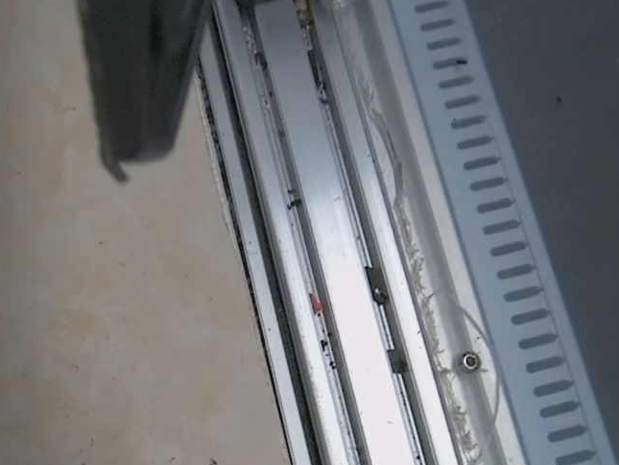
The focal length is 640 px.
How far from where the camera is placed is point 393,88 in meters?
0.361

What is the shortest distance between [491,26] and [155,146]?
12.78 inches

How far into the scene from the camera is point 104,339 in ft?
0.981

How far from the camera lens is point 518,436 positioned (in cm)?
29.8

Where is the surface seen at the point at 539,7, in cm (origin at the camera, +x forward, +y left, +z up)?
(38.3, -11.9, 10.6)

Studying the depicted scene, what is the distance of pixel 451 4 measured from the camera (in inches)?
15.00

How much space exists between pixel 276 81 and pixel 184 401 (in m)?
0.166

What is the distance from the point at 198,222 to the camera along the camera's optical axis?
0.327 m

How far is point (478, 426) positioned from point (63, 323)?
0.202m

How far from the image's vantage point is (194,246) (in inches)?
12.67

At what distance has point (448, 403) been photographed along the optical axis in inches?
11.81

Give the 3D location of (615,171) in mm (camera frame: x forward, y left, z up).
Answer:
(351, -150, 24)

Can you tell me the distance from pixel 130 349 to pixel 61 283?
1.85 inches

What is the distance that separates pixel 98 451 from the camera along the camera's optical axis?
0.915ft

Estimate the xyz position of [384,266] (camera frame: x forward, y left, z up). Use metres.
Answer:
(0.326, -0.036, -0.019)

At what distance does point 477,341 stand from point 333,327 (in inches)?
2.67

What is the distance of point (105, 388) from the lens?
0.953 feet

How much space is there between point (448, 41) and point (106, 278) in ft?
0.700
